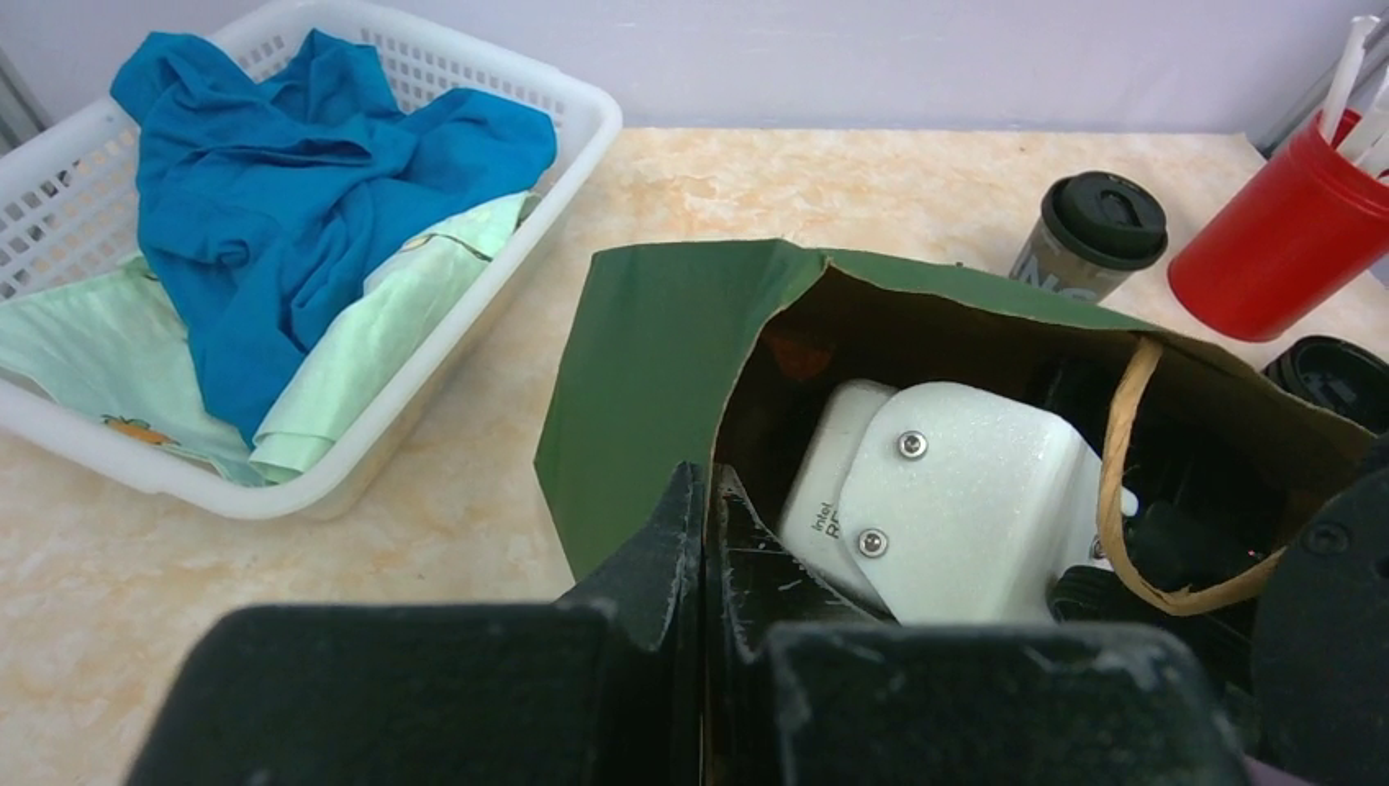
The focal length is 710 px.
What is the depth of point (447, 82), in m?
0.508
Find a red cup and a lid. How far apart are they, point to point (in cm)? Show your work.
Red cup: at (1294, 238), depth ≈ 52.3 cm
Lid: at (1106, 220), depth ≈ 47.8 cm
Offset across the image ≈ 16.8 cm
Depth offset = 52.3 - 47.8 = 4.5 cm
Total distance = √(offset across the image² + depth offset²) = √(16.8² + 4.5²) = 17.4 cm
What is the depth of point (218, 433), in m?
0.382
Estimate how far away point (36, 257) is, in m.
0.387
